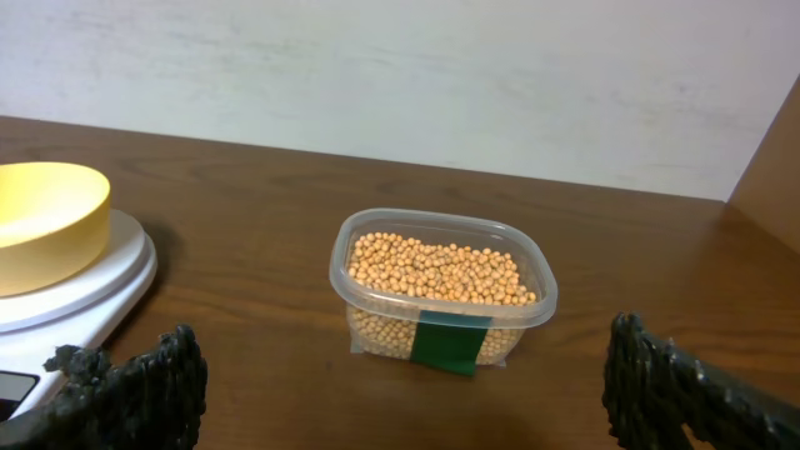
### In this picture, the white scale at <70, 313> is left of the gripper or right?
Left.

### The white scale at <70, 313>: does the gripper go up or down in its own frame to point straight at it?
Down.

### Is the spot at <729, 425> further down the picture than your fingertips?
Yes.

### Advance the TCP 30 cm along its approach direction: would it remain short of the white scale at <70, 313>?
No.

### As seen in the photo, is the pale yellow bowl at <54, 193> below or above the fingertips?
Above.

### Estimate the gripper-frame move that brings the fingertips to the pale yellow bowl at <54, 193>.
27.1 cm left / 3.9 cm down / 22.3 cm forward.

